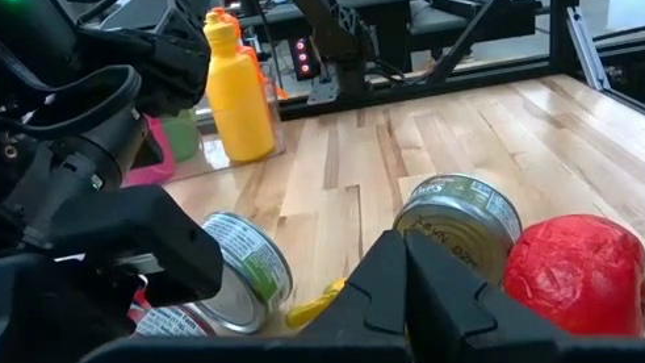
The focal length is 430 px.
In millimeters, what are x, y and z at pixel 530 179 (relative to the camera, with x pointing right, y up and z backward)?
(212, 2, -415)

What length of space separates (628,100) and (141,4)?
0.586 m

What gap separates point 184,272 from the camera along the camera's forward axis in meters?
0.176

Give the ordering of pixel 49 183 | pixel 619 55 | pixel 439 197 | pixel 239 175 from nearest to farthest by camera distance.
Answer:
pixel 49 183
pixel 439 197
pixel 239 175
pixel 619 55

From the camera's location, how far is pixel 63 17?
0.746 ft

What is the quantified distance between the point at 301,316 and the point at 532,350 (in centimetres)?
27.9

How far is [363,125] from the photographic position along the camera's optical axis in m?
0.652

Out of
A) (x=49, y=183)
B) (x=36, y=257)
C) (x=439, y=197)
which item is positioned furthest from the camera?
(x=439, y=197)

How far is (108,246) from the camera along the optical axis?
0.163 meters

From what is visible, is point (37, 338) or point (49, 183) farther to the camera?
point (49, 183)

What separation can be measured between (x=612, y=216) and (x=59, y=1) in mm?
410

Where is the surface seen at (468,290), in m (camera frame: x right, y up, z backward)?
(0.025, -0.018, -0.071)

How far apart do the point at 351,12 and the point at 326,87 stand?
16.1 cm

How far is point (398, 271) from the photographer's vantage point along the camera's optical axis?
79mm

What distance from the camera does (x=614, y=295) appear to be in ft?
0.648

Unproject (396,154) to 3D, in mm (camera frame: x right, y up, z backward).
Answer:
(95, 34, -538)

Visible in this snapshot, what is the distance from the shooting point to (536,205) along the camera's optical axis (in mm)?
374

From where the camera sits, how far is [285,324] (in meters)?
0.314

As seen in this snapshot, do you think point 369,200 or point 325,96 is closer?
point 369,200

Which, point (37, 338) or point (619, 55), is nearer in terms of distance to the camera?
point (37, 338)

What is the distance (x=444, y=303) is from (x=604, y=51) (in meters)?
0.787

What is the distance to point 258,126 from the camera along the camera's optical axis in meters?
0.598

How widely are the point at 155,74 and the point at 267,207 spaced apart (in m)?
0.236
